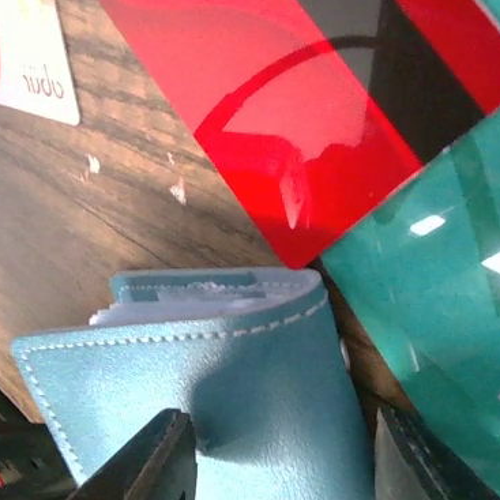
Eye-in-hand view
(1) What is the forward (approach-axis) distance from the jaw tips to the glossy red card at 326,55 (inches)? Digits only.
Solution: 0.3
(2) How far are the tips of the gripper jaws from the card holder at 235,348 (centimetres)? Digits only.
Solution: 2.1
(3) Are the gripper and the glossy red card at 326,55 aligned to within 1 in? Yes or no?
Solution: no
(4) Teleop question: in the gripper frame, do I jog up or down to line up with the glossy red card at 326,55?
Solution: up
